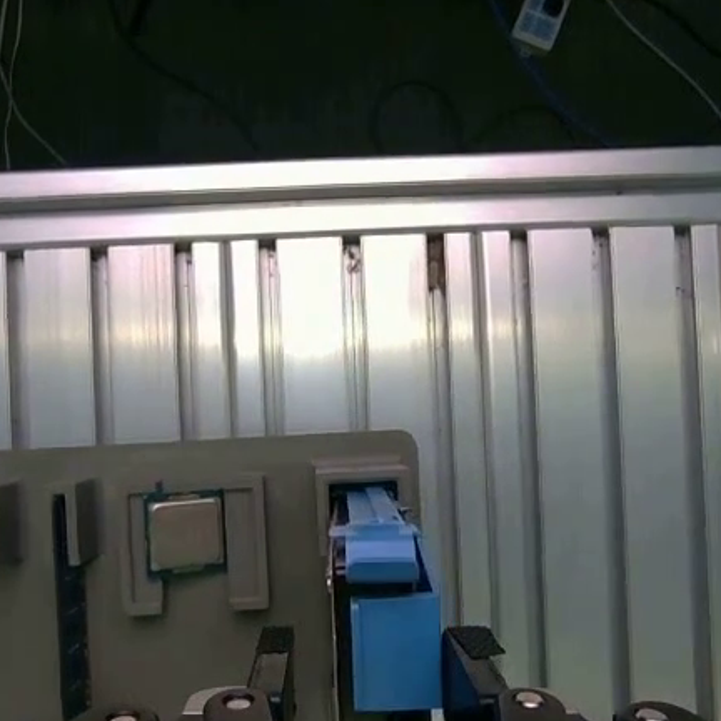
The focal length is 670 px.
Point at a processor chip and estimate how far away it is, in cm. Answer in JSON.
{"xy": [186, 531], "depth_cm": 29.3}
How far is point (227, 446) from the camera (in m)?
0.304
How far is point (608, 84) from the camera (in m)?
1.160
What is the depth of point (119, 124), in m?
1.142
